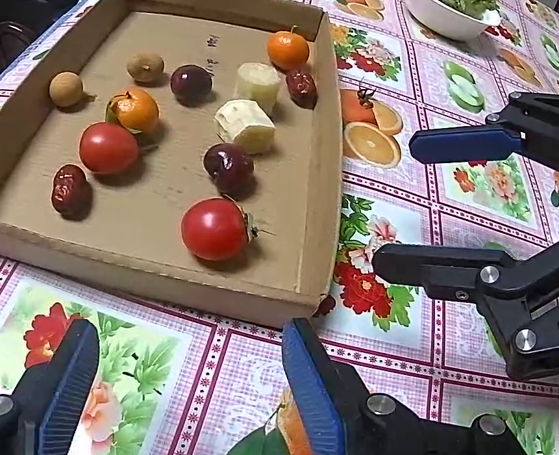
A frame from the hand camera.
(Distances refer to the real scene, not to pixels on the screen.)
[request] Distance, pixel 361,189 to pixel 96,63?
[reply] About 23.4 centimeters apart.
[request] I need to know: is pixel 387,50 nearer the camera than pixel 162,305 is? (yes/no)
[reply] No.
[request] From where this photo was taken, how far away is pixel 96,63?
[reply] The depth is 28.9 centimeters.
[request] What's the depth to pixel 378,179?
[reply] Around 27.9 centimeters.
[request] Can you tell me whether pixel 361,189 or pixel 488,287 is closer to the camera?
[reply] pixel 488,287
[request] Could you estimate how far pixel 456,185 is from the camera?
[reply] Pixel 456,185 sits about 29.6 centimeters away.
[request] what's the real distance pixel 387,50 to pixel 378,179
[reply] It's about 19.5 centimeters.
